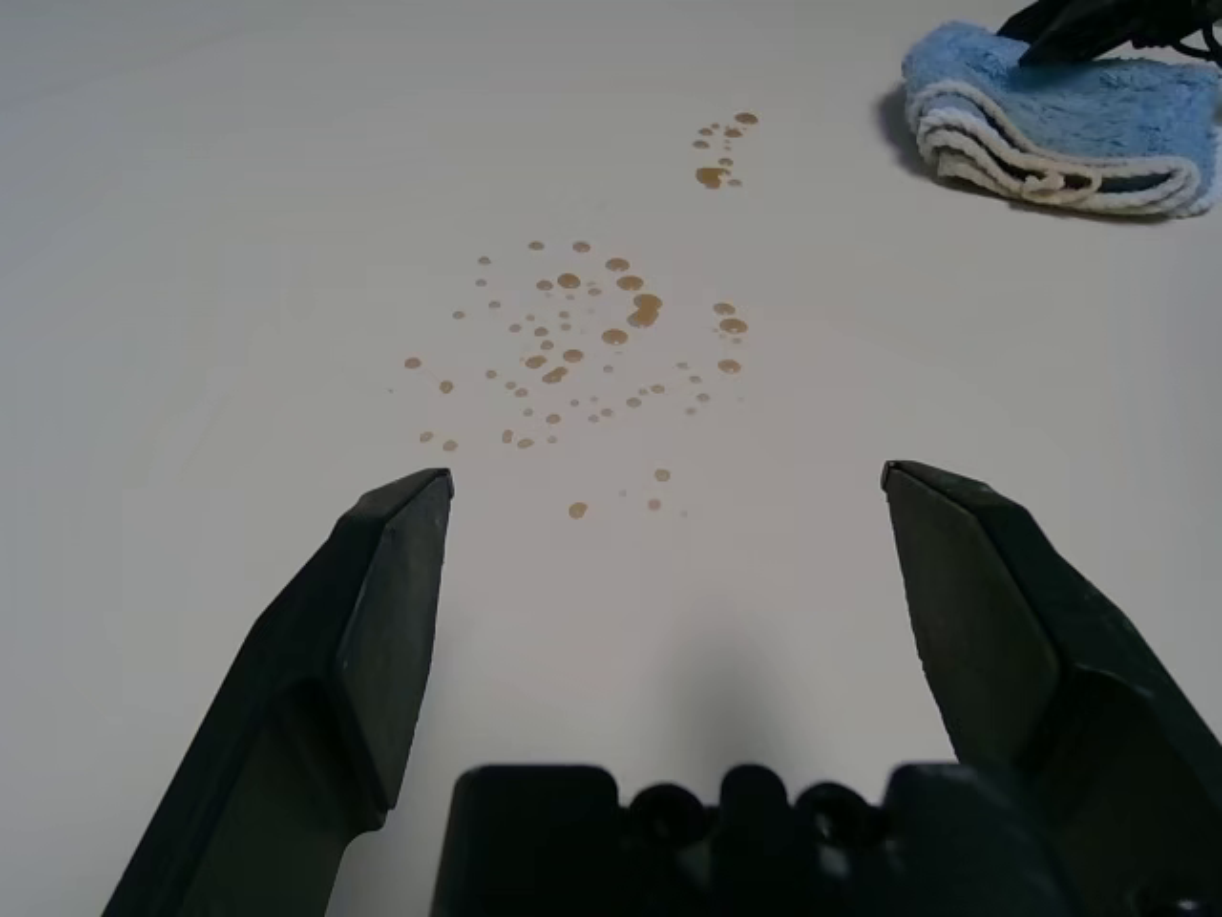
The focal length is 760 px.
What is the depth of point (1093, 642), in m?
0.078
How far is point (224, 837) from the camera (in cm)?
6.6
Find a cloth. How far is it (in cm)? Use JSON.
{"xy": [1114, 138], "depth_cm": 34.7}
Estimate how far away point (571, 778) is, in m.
0.062
